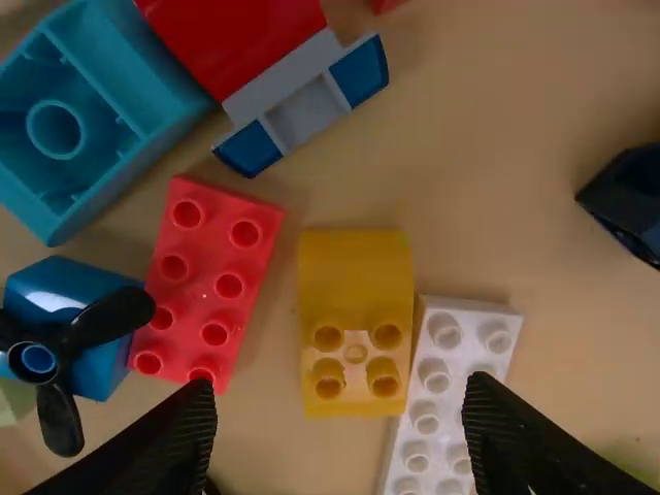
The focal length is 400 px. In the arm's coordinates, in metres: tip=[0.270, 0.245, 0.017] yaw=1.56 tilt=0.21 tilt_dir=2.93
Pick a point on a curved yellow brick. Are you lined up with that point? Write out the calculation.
Curved yellow brick: at (356, 320)
Going straight down, the gripper lands at: (337, 352)
Gap right in the picture ≈ 0.006 m
Gap up in the picture ≈ 0.009 m
Picture right, in the arm's axes = (cos(yaw), sin(yaw)) = (cos(1.56), sin(1.56)) = (0.011, 1.000)
Picture up, in the arm's axes = (-sin(yaw), cos(yaw)) = (-1.000, 0.011)
Move = gap right · picture right + gap up · picture up = 0.006 · (0.011, 1.000) + 0.009 · (-1.000, 0.011) = (-0.009, 0.006) m
Goal = tip + move = (0.270, 0.245) + (-0.009, 0.006) = (0.261, 0.251) m
Length of the move = √((-0.009)² + 0.006²) = 0.011 m
Lined up (within 0.02 m)? 0.011 < 0.02, so yes
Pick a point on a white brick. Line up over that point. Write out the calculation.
White brick: at (449, 382)
Going straight down, the gripper lands at: (337, 352)
Gap right in the picture ≈ 0.036 m
Gap up in the picture ≈ -0.017 m
Picture right, in the arm's axes = (cos(yaw), sin(yaw)) = (cos(1.56), sin(1.56)) = (0.011, 1.000)
Picture up, in the arm's axes = (-sin(yaw), cos(yaw)) = (-1.000, 0.011)
Move = gap right · picture right + gap up · picture up = 0.036 · (0.011, 1.000) + (-0.017) · (-1.000, 0.011) = (0.017, 0.036) m
Goal = tip + move = (0.270, 0.245) + (0.017, 0.036) = (0.287, 0.281) m
Length of the move = √(0.017² + 0.036²) = 0.040 m
Lined up before moving (within 0.02 m)? 0.040 ≥ 0.02, so no
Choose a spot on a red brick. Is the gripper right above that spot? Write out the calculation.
Red brick: at (206, 277)
Going straight down, the gripper lands at: (337, 352)
Gap right in the picture ≈ -0.037 m
Gap up in the picture ≈ 0.021 m
Picture right, in the arm's axes = (cos(yaw), sin(yaw)) = (cos(1.56), sin(1.56)) = (0.011, 1.000)
Picture up, in the arm's axes = (-sin(yaw), cos(yaw)) = (-1.000, 0.011)
Move = gap right · picture right + gap up · picture up = -0.037 · (0.011, 1.000) + 0.021 · (-1.000, 0.011) = (-0.021, -0.037) m
Goal = tip + move = (0.270, 0.245) + (-0.021, -0.037) = (0.249, 0.208) m
Length of the move = √((-0.021)² + (-0.037)²) = 0.043 m
Lined up (within 0.02 m)? 0.043 ≥ 0.02, so no
